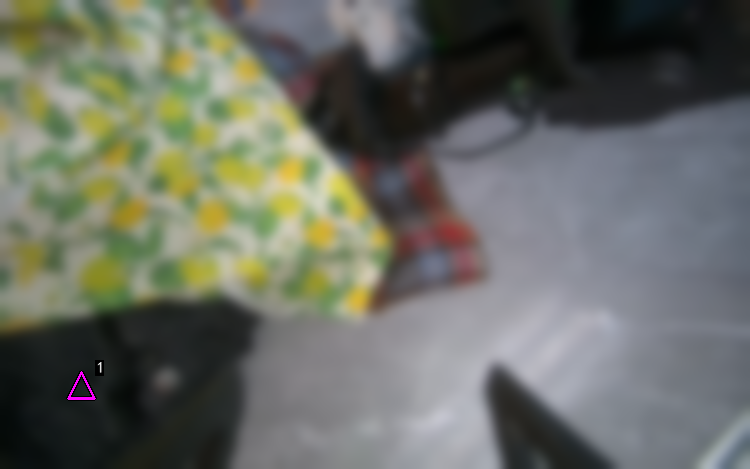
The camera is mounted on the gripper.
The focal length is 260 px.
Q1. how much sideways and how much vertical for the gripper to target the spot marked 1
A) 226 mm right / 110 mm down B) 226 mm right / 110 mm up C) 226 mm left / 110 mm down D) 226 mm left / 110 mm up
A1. C

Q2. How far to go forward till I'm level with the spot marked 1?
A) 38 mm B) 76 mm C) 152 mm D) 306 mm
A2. B

